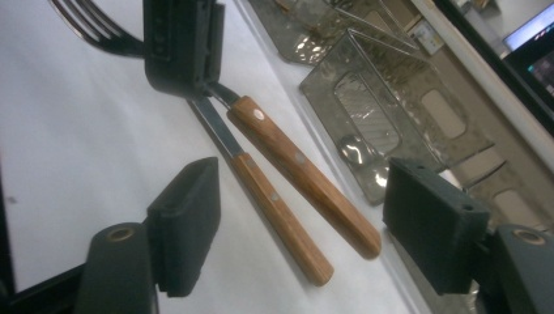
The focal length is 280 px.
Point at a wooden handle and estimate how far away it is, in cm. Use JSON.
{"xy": [247, 115], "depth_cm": 12.6}
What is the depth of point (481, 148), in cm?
40.7
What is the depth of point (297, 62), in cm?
32.8
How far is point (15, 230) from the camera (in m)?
0.113
